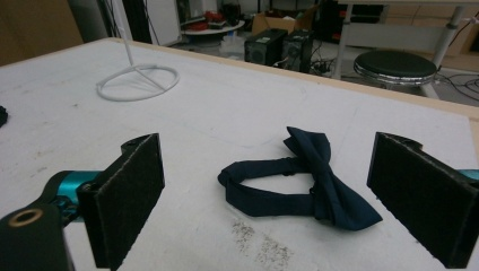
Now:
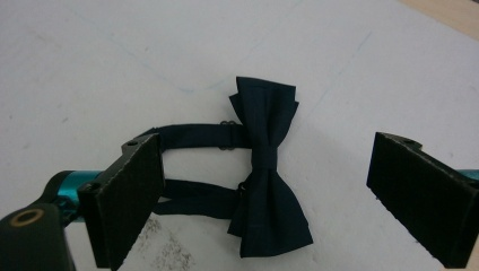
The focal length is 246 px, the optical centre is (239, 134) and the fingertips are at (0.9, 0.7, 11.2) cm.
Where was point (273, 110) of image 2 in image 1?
[317, 143]
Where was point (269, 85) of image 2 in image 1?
[308, 132]
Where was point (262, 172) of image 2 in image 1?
[325, 173]
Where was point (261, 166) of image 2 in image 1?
[323, 170]
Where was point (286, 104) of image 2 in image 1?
[323, 140]
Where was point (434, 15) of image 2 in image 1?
[391, 98]
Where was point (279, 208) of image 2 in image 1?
[347, 196]
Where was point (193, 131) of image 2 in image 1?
[260, 165]
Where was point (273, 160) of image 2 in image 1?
[329, 168]
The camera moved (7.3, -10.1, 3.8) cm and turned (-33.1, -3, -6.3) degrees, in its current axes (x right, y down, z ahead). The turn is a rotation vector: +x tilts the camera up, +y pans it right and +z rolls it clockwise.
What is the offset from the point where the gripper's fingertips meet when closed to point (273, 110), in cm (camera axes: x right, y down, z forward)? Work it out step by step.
Match in image 1: (317, 143)
Lens distortion: small
With the camera's turn undone = (317, 143) rotated by (33.1, 3, 6.3) degrees = (352, -3)
Shift in y = -3 - 110 = -113 px
Pixels from centre = -3 - 134 = -137 px
Depth = (focal length * move down - pixels from centre * move ahead) / shift = (246 * (-10.1) - (-137) * 3.8) / (-113) = (-2484.6 - (-520.6)) / (-113) = -1964 / (-113) = 17.4 cm
Right of the camera = (x - centre x) * depth / focal length = (273 - 239) * 17.4 / 246 = 2.4 cm
Down from the camera = (y - centre y) * depth / focal length = (110 - 134) * 17.4 / 246 = -1.7 cm
Offset = (right, down, depth) - fingertips = (2.4, -1.7, 17.4) - (0.9, 0.7, 11.2) = (1.5, -2.4, 6.2) cm
Between the fingers? no
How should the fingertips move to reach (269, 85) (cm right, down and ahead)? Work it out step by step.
Match in image 1: (308, 132)
Lens distortion: small
With the camera's turn undone = (308, 132) rotated by (33.1, 3, 6.3) degrees = (346, -19)
Shift in y = -19 - 85 = -104 px
Pixels from centre = -19 - 134 = -153 px
Depth = (focal length * move down - pixels from centre * move ahead) / shift = (246 * (-10.1) - (-153) * 3.8) / (-104) = (-2484.6 - (-581.4)) / (-104) = -1903.2 / (-104) = 18.3 cm
Right of the camera = (x - centre x) * depth / focal length = (269 - 239) * 18.3 / 246 = 2.2 cm
Down from the camera = (y - centre y) * depth / focal length = (85 - 134) * 18.3 / 246 = -3.6 cm
Offset = (right, down, depth) - fingertips = (2.2, -3.6, 18.3) - (0.9, 0.7, 11.2) = (1.3, -4.3, 7.1) cm
Between the fingers? no
